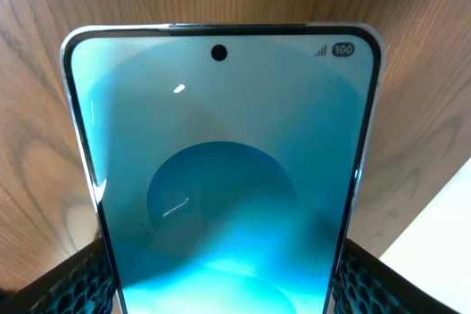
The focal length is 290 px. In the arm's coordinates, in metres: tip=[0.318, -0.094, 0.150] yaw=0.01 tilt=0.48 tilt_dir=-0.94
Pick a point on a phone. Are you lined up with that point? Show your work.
Phone: at (222, 110)
Spot straight below the gripper: (217, 256)
Offset right in the image ≈ 0.004 m
Offset up in the image ≈ 0.049 m
Image right, in the arm's axes = (cos(yaw), sin(yaw)) = (cos(0.01), sin(0.01)) = (1.000, 0.010)
Image up, in the arm's axes = (-sin(yaw), cos(yaw)) = (-0.010, 1.000)
Move = offset right · image right + offset up · image up = 0.004 · (1.000, 0.010) + 0.049 · (-0.010, 1.000) = (0.004, 0.049) m
Goal = tip + move = (0.318, -0.094) + (0.004, 0.049) = (0.322, -0.045) m
Length of the move = √(0.004² + 0.049²) = 0.049 m
Lined up (within 0.02 m)? 0.049 ≥ 0.02, so no
